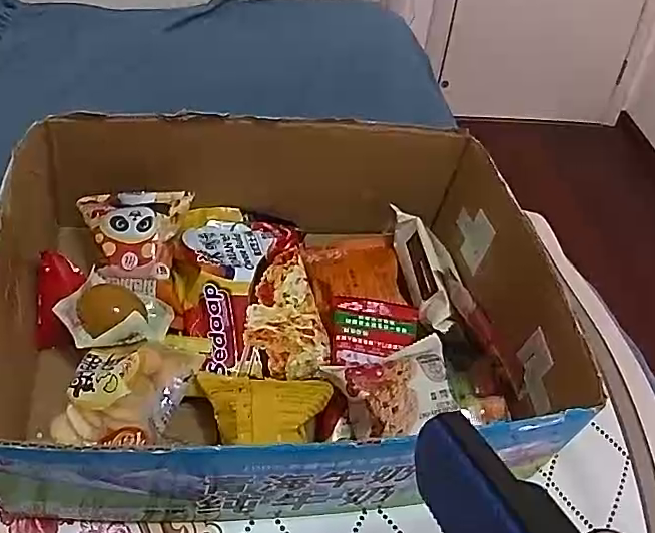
> From this vantage point, how far off is the cardboard box @ (538, 287)? Measure in centimetres. Leave out the unit.
39
> How far back from the lens is the orange packet @ (353, 261)? Measure in centimetres. Leave out the unit.
46
> Which is the closer of the two, the noodle packet @ (287, 302) or the yellow packet @ (262, 407)?
yellow packet
> Give me the depth of the blue sheet @ (177, 56). Measure in centimetres. Leave out the unit.
127
> distance camera the panda packet @ (132, 231)
Measure in centimetres. Leave out the unit.
39
> Estimate the distance that separates the cardboard box @ (538, 287) and the panda packet @ (132, 231). Measure in centimetres. Leave out the unit.
27
